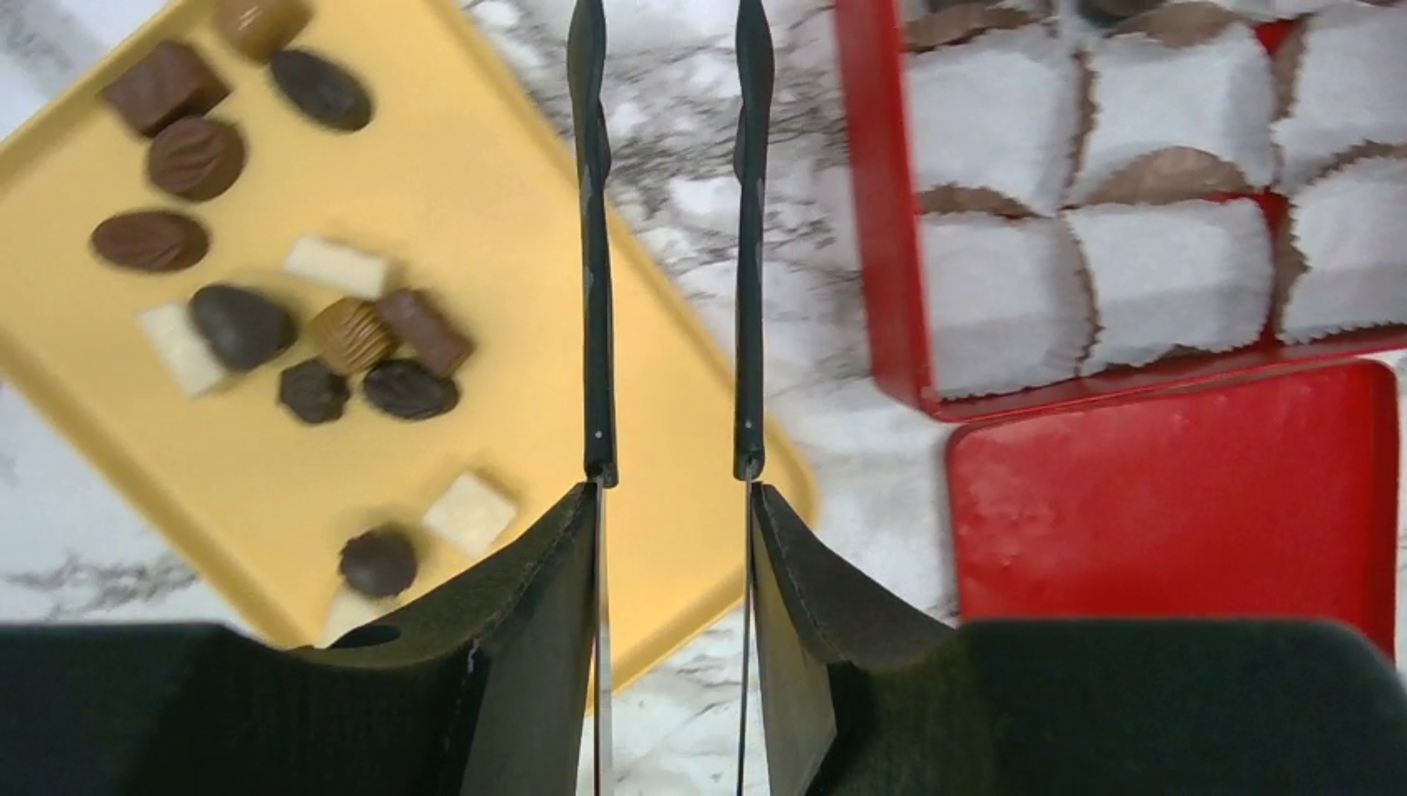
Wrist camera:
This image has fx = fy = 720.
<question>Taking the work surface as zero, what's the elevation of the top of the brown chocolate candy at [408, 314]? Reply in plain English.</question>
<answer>It reaches 3.5cm.</answer>
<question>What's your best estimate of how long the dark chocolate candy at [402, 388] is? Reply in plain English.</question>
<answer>It's about 3.1cm long.</answer>
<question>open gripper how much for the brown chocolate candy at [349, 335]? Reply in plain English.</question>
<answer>Maybe 2.6cm.</answer>
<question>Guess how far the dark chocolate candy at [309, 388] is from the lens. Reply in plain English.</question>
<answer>Looks like 27.4cm.</answer>
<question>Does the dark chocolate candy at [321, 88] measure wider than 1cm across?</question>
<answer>yes</answer>
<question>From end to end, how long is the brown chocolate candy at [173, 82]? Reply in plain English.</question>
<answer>close to 3.4cm</answer>
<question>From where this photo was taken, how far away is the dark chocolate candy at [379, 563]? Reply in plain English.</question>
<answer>It's 28.1cm away.</answer>
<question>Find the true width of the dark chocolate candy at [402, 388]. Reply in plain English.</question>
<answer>Around 2.2cm across.</answer>
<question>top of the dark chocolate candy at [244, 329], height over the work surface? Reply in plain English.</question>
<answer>Its top is 3.9cm up.</answer>
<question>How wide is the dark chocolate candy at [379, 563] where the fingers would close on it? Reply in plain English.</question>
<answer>Best guess: 2.9cm.</answer>
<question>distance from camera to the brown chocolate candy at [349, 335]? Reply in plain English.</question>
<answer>It's 26.8cm away.</answer>
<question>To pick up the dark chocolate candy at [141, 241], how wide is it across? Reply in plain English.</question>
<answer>It measures about 2.2cm.</answer>
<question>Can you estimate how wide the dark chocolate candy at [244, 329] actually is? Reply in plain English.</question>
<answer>Roughly 3.5cm.</answer>
